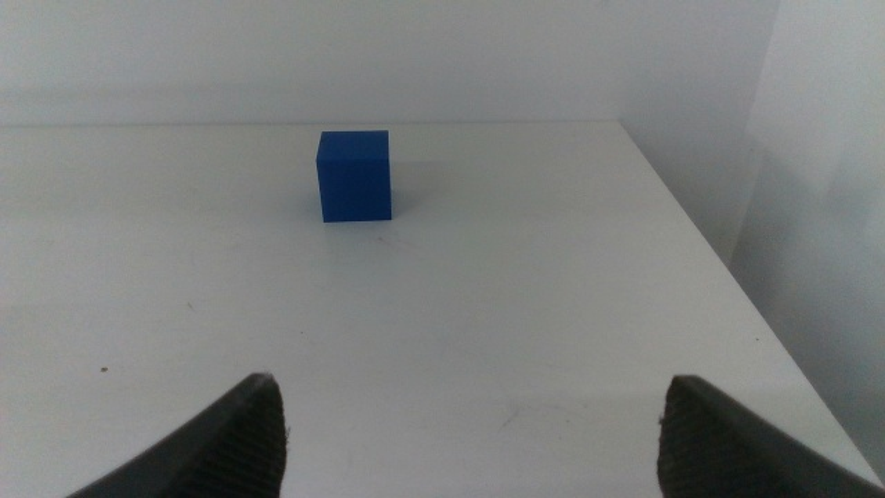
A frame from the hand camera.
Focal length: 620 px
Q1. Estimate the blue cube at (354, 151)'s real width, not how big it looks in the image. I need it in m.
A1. 0.050

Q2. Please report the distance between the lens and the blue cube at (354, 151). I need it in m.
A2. 0.452

